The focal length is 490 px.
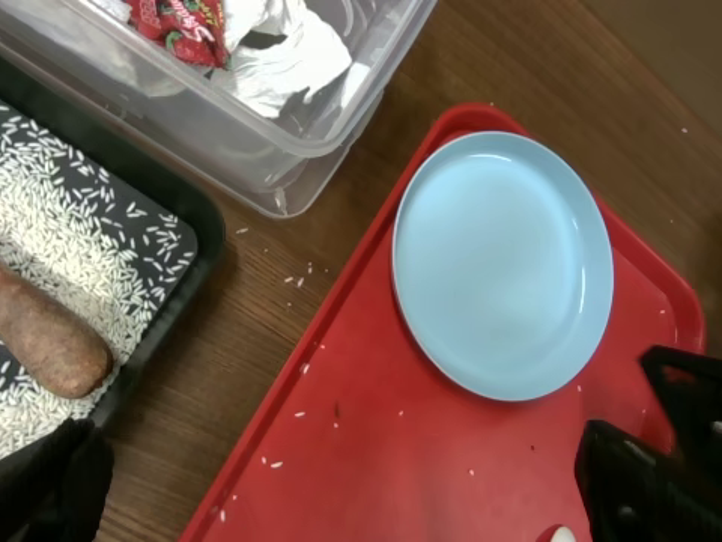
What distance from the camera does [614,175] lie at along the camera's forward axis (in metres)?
0.421

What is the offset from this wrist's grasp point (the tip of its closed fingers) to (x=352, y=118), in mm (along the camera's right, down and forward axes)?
(1, -100, 115)

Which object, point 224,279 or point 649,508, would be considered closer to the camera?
point 649,508

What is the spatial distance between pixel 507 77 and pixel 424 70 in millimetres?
75

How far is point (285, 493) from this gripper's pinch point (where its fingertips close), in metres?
0.213

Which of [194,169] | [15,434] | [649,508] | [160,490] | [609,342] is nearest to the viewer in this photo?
[649,508]

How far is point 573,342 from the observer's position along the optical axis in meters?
0.363

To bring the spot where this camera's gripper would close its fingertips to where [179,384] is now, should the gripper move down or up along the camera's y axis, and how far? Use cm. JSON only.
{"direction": "down", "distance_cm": 2.9}

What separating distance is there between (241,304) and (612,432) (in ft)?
0.758

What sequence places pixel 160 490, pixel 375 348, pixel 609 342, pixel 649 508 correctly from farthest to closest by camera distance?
1. pixel 609 342
2. pixel 375 348
3. pixel 160 490
4. pixel 649 508

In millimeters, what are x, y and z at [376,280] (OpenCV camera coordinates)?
(10, 6, 319)

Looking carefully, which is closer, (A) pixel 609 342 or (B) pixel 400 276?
(B) pixel 400 276

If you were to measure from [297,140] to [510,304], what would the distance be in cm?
22.0

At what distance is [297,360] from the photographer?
0.950 feet

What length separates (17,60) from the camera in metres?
0.223

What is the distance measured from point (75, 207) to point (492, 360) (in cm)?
27.8

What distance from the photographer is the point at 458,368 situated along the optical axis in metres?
0.331

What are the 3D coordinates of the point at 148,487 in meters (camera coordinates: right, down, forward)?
(-0.114, 0.116, 0.256)

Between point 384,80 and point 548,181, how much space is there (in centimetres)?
20.8

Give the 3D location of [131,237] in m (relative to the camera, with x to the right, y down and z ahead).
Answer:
(-0.127, -0.019, 0.264)

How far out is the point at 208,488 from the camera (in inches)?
10.54

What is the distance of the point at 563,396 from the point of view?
1.207 ft

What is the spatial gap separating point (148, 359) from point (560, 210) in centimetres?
30.9

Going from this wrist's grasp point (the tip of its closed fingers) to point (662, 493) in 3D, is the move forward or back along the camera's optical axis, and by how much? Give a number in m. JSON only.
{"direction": "back", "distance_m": 0.024}

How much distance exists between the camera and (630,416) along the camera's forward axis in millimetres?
393

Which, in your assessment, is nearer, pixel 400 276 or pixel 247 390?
pixel 247 390

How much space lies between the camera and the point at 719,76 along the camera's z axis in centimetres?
48.3
